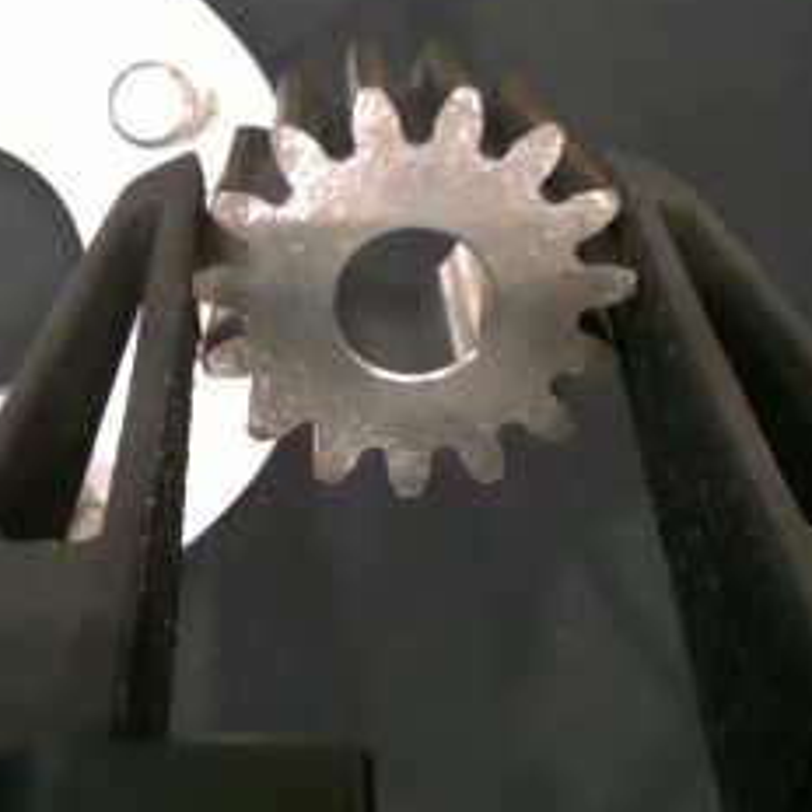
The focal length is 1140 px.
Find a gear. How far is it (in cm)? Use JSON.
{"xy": [404, 187], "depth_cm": 10.2}
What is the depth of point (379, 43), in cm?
20.8
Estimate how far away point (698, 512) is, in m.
0.090
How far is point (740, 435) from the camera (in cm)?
8.4
